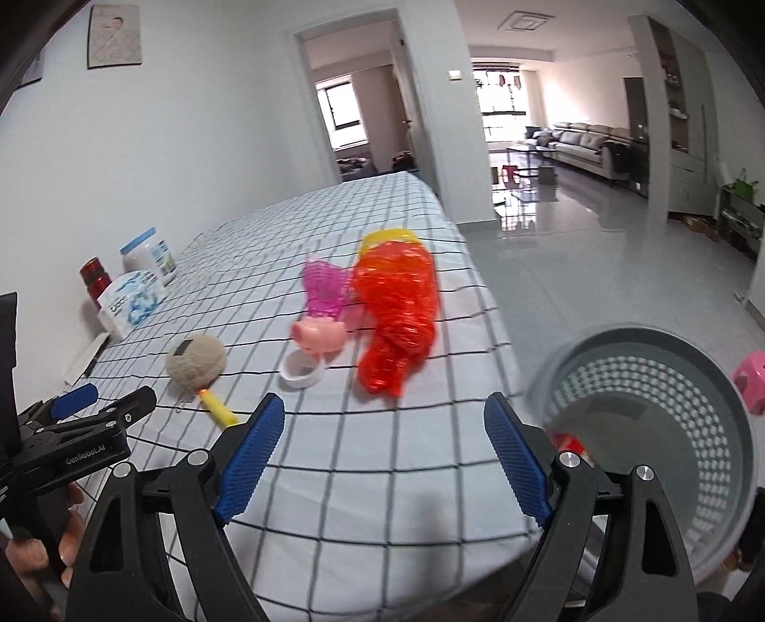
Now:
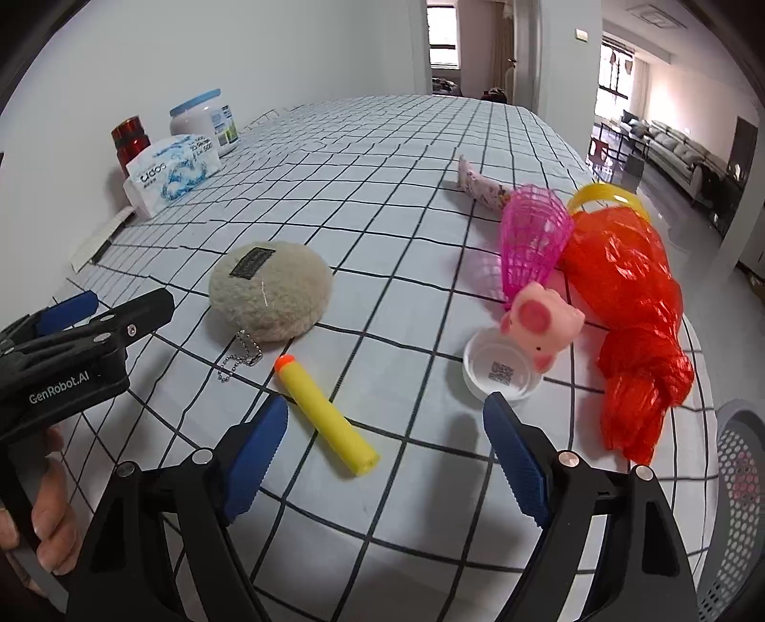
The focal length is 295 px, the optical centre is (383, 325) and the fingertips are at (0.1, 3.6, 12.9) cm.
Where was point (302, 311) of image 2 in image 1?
[208, 365]
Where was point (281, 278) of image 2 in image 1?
[195, 351]
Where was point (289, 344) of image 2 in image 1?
[208, 387]
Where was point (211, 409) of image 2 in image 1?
[172, 428]
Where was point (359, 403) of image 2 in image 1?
[236, 403]
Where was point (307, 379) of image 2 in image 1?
[213, 399]
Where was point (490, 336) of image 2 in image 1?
[298, 354]
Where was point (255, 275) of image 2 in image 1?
[184, 352]
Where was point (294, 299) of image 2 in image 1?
[203, 360]
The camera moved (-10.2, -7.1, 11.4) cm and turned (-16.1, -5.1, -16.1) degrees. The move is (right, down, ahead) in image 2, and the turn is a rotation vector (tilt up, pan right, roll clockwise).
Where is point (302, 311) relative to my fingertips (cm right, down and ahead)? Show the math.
Match in image 1: (208, 365)
Lens distortion: significant, but it mostly cancels in the depth
Corrected for the turn = (208, 365) rotated by (16.1, 5.1, 16.1) degrees = (245, 237)
Shift in y = 237 - 311 = -74 px
Pixels from centre = 237 - 325 = -88 px
Depth = (focal length * move down - pixels from centre * move ahead) / shift = (295 * (-7.1) - (-88) * 11.4) / (-74) = (-2094.5 - (-1003.2)) / (-74) = -1091.3 / (-74) = 14.7 cm
Right of the camera = (x - centre x) * depth / focal length = (302 - 383) * 14.7 / 295 = -4.0 cm
Down from the camera = (y - centre y) * depth / focal length = (311 - 325) * 14.7 / 295 = -0.7 cm
Offset = (right, down, depth) - fingertips = (-4.0, -0.7, 14.7) - (0.1, 3.6, 12.9) = (-4.1, -4.3, 1.8) cm
Between the fingers? no
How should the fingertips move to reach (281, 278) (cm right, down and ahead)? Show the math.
Match in image 1: (195, 351)
Lens distortion: too large to triangulate
Depth by eye ≈ 13.8 cm
Right of the camera ≈ -5.0 cm
Down from the camera ≈ -2.3 cm
Offset = (right, down, depth) - fingertips = (-5.0, -2.3, 13.8) - (0.1, 3.6, 12.9) = (-5.1, -5.9, 0.9) cm
Between the fingers? no
